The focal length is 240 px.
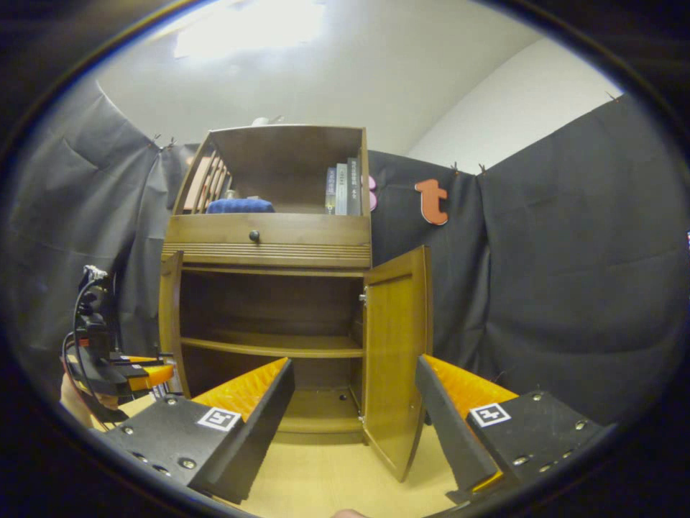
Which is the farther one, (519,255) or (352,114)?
(352,114)

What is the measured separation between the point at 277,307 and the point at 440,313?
29.45 inches

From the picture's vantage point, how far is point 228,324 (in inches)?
30.60

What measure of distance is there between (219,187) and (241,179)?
0.165 metres

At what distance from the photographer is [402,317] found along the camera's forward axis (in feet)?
1.098

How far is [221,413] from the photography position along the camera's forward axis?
0.066 metres

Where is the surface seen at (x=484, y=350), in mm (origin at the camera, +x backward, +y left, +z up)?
(-1023, -774, -579)

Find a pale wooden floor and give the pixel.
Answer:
(323, 482)

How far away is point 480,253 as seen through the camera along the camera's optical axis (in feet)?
3.670

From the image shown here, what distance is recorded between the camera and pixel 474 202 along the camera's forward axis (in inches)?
46.53

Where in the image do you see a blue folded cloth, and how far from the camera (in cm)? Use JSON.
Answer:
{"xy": [239, 206], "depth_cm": 55.3}

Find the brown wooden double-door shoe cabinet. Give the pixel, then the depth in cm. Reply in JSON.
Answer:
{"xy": [269, 317], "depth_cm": 81.6}

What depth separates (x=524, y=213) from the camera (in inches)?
35.19

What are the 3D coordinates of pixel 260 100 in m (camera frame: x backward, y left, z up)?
(-1.707, 0.879, 1.840)

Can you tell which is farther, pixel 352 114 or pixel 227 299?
pixel 352 114

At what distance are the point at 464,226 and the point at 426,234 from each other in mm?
265

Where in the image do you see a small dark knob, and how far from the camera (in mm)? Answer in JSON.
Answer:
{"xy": [254, 235], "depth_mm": 500}

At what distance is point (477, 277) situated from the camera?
1.093 metres

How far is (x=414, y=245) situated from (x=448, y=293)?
1.054 feet

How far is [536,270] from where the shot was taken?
0.801 meters

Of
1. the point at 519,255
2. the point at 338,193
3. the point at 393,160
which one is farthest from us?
the point at 393,160
